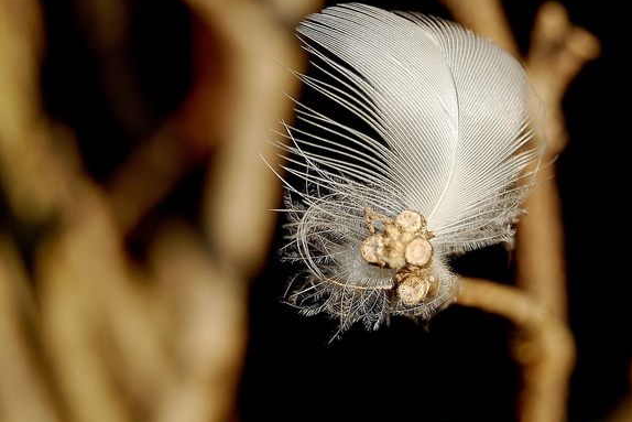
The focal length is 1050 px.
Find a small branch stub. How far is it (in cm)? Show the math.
Pixel: (402, 252)
Endpoints: (370, 208), (424, 299)
Size in the image = √((424 - 370)² + (299 - 208)²) = 106 px
Actual size ≈ 1.1 cm
Distance from the camera = focal length × actual size / size in the image = 1050 × 1.1 / 106 = 10.9 cm
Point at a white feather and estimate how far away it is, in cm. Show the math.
Pixel: (401, 157)
Endpoints: (346, 326), (440, 20)
Size in the image = √((440 - 346)² + (326 - 20)²) = 320 px
Actual size ≈ 3.6 cm
Distance from the camera = focal length × actual size / size in the image = 1050 × 3.6 / 320 = 11.8 cm
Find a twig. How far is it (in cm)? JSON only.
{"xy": [545, 267], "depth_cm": 14.7}
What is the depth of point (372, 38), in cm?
11.6
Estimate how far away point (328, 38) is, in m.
0.12
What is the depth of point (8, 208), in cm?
17.9
